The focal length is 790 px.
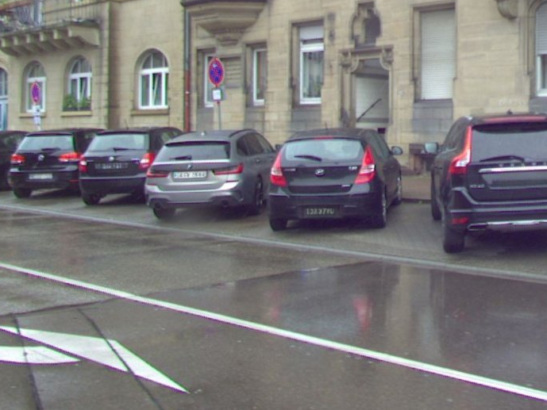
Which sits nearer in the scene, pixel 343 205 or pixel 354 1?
pixel 343 205

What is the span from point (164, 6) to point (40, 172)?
28.6 ft

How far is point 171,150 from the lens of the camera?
13.5 metres

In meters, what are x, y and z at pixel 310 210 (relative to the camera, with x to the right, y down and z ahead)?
(0.56, 0.08, 11.50)

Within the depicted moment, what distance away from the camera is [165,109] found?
2579 centimetres

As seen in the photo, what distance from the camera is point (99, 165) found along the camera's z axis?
16322 mm

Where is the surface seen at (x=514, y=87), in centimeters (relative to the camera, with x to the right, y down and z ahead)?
(492, -230, 1556)

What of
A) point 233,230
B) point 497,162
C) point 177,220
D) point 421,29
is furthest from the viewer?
point 421,29

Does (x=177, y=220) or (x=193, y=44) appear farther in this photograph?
(x=193, y=44)

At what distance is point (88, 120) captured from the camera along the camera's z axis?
28095 millimetres

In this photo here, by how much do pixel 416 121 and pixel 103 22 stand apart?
531 inches

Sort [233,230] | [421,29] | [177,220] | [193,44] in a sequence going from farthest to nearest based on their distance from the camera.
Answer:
[193,44] → [421,29] → [177,220] → [233,230]

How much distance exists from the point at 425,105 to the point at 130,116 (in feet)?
40.9

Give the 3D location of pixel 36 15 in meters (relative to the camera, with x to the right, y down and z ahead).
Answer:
(-8.90, -7.10, 31.84)

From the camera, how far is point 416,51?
17.7m

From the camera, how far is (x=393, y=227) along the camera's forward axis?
11738mm

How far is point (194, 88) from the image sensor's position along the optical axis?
24.2m

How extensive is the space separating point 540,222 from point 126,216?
8.35 meters

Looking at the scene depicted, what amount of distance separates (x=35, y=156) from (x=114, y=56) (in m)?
9.72

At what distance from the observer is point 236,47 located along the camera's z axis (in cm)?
2245

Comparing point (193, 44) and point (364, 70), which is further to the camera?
point (193, 44)

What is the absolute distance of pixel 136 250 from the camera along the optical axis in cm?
1632

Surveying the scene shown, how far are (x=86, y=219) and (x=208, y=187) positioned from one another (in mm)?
2959
